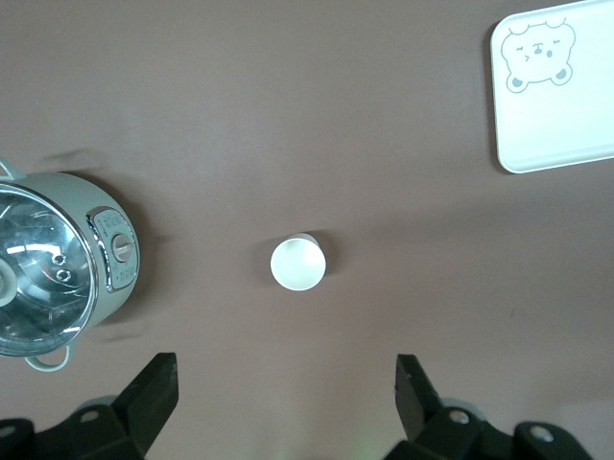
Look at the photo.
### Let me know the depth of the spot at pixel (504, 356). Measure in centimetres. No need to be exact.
63 cm

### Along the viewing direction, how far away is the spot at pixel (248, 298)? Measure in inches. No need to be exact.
25 in

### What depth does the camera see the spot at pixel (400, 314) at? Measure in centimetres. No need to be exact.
62 cm

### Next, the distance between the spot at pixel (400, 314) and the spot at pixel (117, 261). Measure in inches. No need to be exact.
17 in

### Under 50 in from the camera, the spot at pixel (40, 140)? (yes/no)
yes

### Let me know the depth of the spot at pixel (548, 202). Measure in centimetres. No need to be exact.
58 cm

